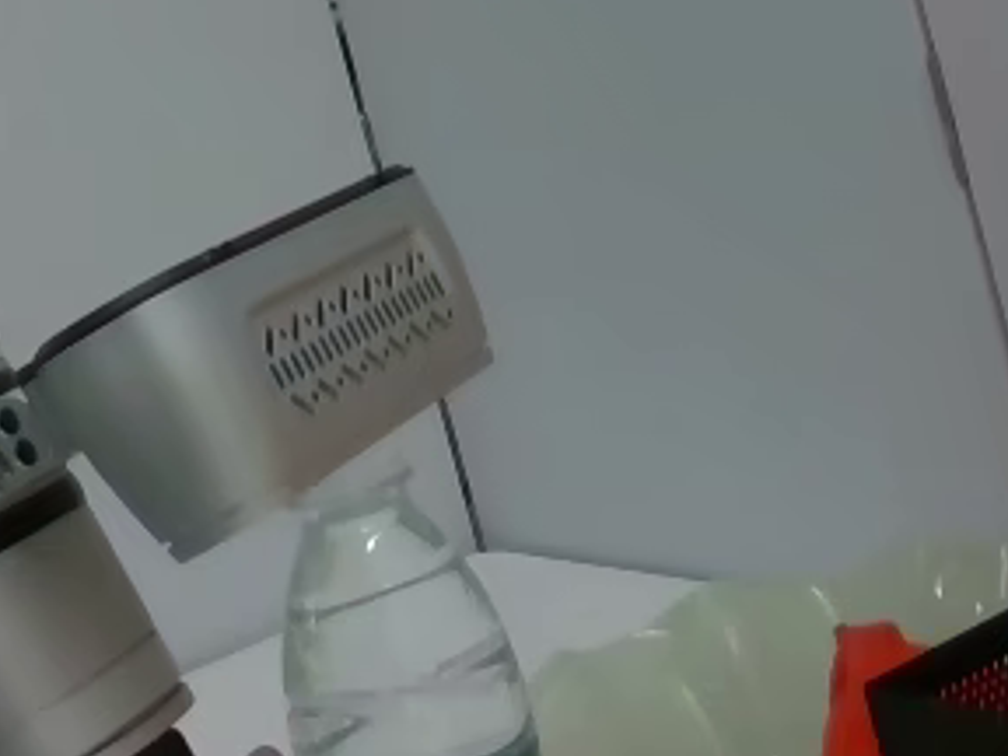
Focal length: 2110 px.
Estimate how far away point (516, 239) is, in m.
0.987
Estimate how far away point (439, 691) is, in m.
0.509
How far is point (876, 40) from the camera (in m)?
0.754
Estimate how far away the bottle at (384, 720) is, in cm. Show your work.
Real size ≈ 5.8 cm
Endpoints: (294, 743), (521, 686)
Size in the image = √((521 - 294)² + (743 - 686)²) = 234 px
Distance = focal length · real size / size in the image = 2110 · 5.8 / 234 = 52.3 cm
